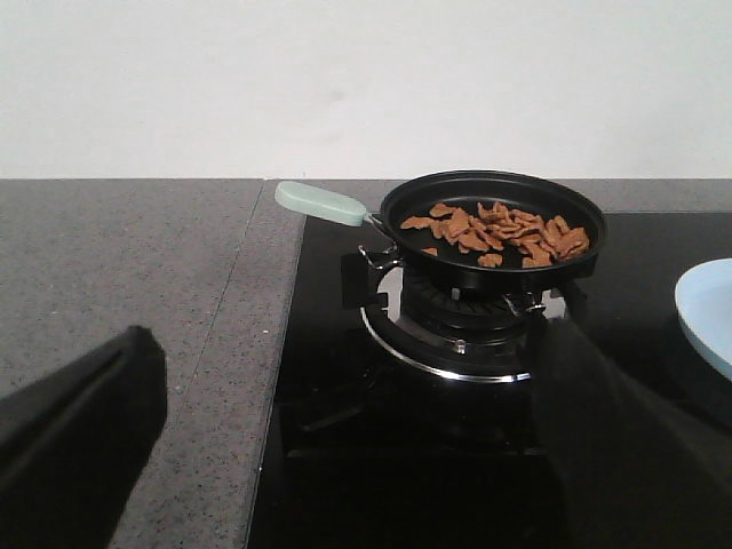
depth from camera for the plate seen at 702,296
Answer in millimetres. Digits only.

448

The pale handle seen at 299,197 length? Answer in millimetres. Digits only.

64

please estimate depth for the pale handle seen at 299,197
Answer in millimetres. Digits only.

379

